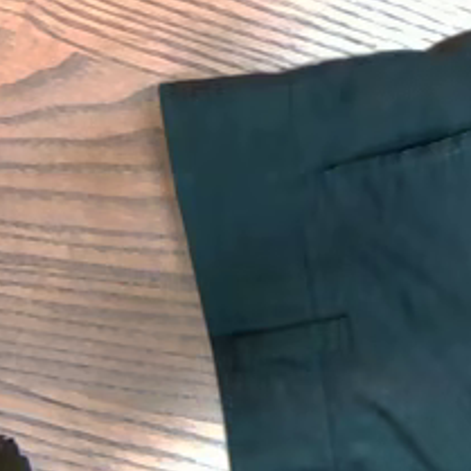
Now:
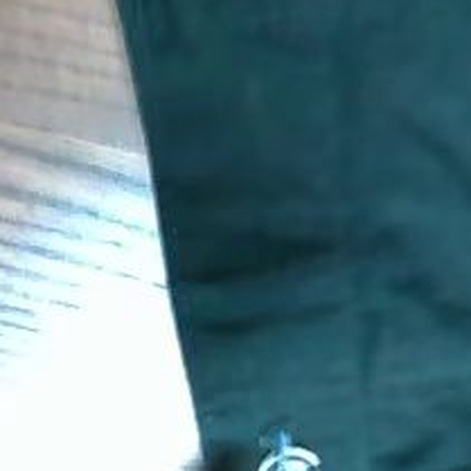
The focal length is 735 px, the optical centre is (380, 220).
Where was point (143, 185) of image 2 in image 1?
[220, 443]
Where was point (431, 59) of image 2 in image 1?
[371, 363]
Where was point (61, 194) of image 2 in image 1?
[176, 450]
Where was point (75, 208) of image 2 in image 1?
[182, 457]
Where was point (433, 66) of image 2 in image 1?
[372, 366]
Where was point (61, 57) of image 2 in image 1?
[180, 376]
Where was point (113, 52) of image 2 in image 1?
[206, 372]
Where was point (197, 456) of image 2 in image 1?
out of view
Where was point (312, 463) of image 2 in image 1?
out of view
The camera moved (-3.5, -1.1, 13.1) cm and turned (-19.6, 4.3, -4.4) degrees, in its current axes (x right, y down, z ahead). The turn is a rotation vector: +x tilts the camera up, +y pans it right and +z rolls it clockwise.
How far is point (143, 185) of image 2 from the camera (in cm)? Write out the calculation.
In image 1: (220, 443)
Lens distortion: small
Without the rotation = (220, 443) rotated by (19.6, -4.3, 4.4) degrees = (162, 172)
Disparity in x = 162 - 143 = 19 px
Pixels from centre = 162 - 380 = -218 px
Depth = (focal length * move right - pixels from centre * move ahead) / disparity = (735 * (-3.5) - (-218) * 13.1) / 19 = (-2572.5 - (-2855.8)) / 19 = 283.3 / 19 = 14.9 cm
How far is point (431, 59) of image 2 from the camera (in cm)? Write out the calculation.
In image 1: (371, 363)
Lens distortion: small
Without the rotation = (371, 363) rotated by (19.6, -4.3, 4.4) degrees = (314, 106)
Disparity in x = 314 - 431 = -117 px
Pixels from centre = 314 - 380 = -66 px
Depth = (focal length * move right - pixels from centre * move ahead) / disparity = (735 * (-3.5) - (-66) * 13.1) / (-117) = (-2572.5 - (-864.6)) / (-117) = -1707.9 / (-117) = 14.6 cm
